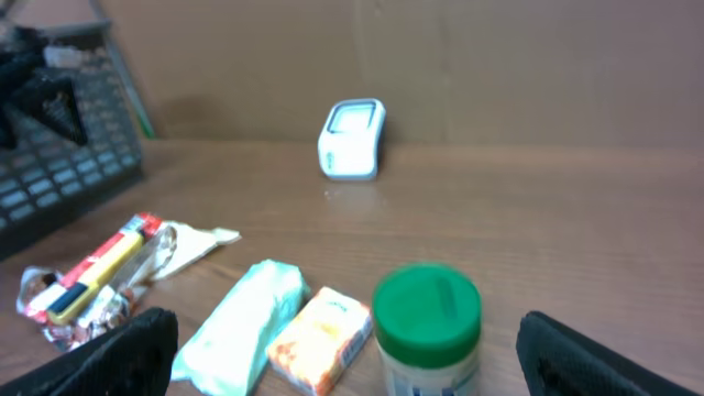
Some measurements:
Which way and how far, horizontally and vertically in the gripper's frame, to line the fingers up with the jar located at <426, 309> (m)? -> You'd move 0.045 metres right and 0.075 metres down.
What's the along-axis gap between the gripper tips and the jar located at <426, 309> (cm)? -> Looks like 9.1 centimetres.
